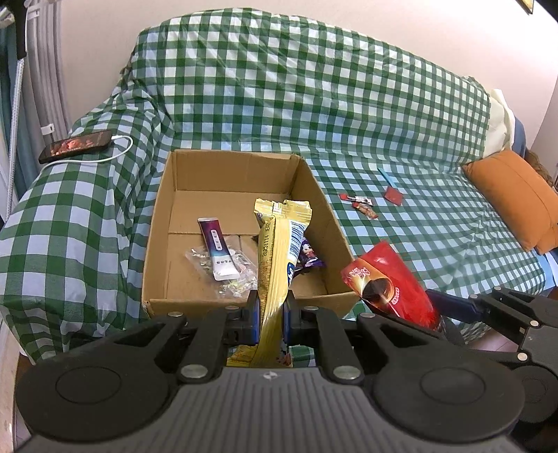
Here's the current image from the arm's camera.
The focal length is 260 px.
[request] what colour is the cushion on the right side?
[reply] orange-brown
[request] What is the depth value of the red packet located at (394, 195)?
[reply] 733 mm
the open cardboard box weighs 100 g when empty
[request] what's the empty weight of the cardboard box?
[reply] 100 g
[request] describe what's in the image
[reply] A black gripper is in front of an open cardboard box holding a few packets, on a surface with a green and white checked cover, with more small items and a cushion around it.
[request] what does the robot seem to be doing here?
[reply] It seems to be packing snack packets into an open cardboard box.
